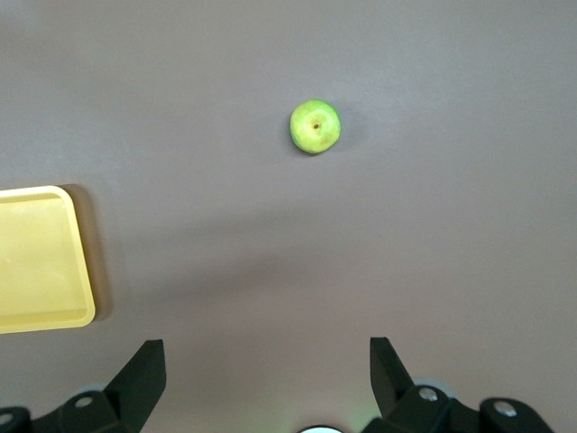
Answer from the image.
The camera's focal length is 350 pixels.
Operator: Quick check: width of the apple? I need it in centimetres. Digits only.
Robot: 7.6
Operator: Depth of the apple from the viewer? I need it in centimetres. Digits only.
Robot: 52.6
